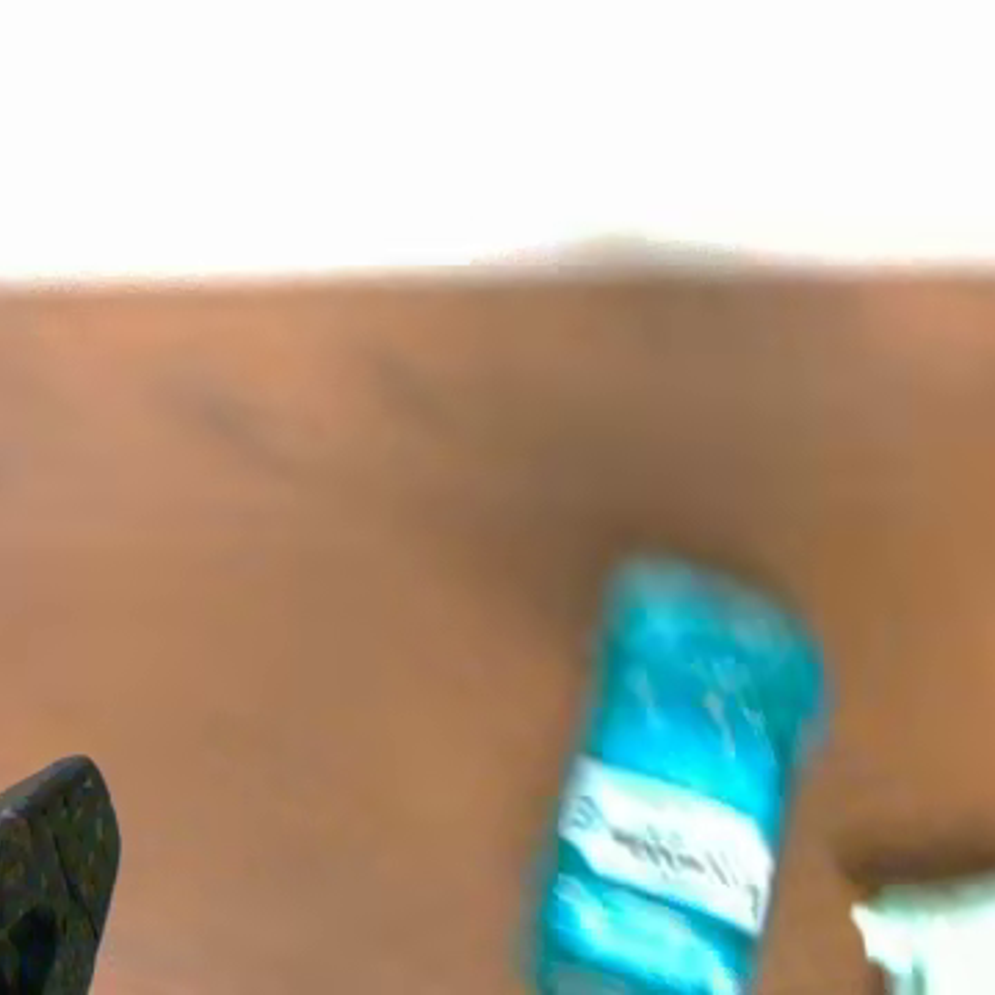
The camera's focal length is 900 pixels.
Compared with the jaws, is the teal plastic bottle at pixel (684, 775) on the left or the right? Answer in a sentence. To bring the tool in line with the teal plastic bottle at pixel (684, 775), nudge it right.
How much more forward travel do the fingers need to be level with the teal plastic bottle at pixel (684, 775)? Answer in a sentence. The remaining forward travel before the fingers are even with the teal plastic bottle at pixel (684, 775) is 15.3 cm.
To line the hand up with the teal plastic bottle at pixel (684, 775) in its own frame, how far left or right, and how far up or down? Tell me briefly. Shift 4.2 cm to the right and 13.1 cm down.
